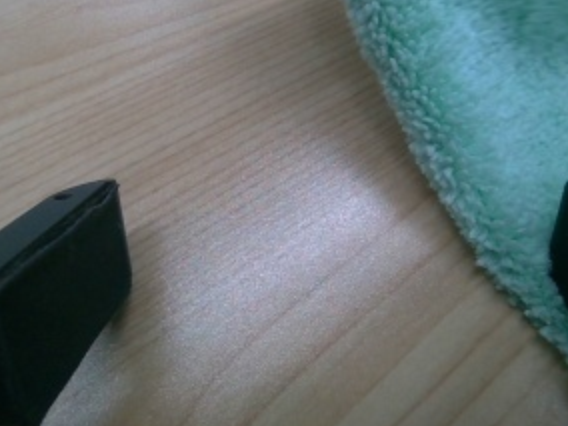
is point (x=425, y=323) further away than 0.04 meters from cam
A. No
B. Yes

B

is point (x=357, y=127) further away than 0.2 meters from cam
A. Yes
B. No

B

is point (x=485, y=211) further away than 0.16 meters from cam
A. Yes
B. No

B

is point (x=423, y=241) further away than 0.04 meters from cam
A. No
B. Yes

B

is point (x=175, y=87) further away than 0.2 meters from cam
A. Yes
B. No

B

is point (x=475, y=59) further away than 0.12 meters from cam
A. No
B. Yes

A

